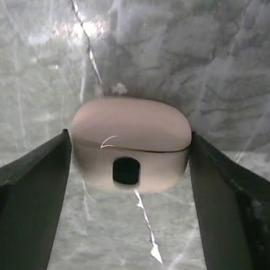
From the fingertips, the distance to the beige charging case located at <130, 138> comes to 0.02 m.
